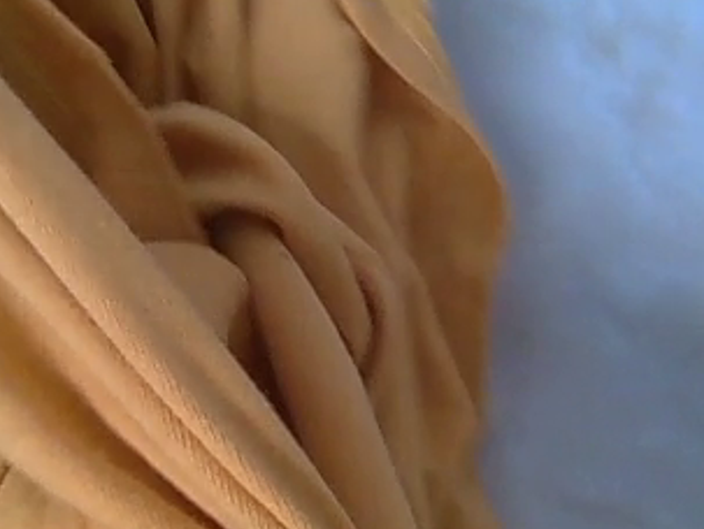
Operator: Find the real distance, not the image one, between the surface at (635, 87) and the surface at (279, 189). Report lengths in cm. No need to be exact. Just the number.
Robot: 14
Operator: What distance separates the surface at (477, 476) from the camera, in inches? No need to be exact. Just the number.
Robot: 9
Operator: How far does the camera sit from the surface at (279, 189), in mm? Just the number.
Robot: 184
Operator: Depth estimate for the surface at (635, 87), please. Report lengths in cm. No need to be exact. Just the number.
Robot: 27
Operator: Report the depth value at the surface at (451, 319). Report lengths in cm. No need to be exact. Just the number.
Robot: 23
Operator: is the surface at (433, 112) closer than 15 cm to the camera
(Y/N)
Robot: N
